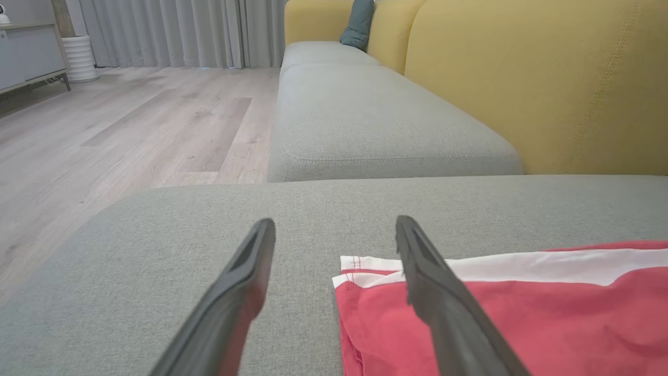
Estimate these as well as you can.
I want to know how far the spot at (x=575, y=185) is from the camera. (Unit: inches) ~17.7 inches
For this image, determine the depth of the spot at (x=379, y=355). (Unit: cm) ~20.3 centimeters
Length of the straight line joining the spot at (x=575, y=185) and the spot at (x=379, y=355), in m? ~0.428 meters
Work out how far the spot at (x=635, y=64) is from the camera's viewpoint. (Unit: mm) ~527 millimeters
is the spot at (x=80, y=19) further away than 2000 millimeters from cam Yep
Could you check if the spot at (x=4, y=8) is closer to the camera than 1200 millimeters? Nope
